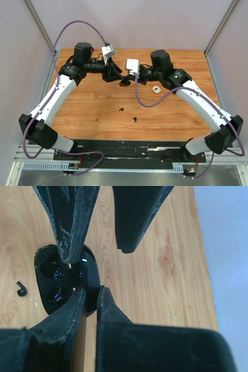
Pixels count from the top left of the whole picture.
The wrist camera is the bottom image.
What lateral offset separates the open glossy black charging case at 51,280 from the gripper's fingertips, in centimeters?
My estimate is 2.6 centimeters left.
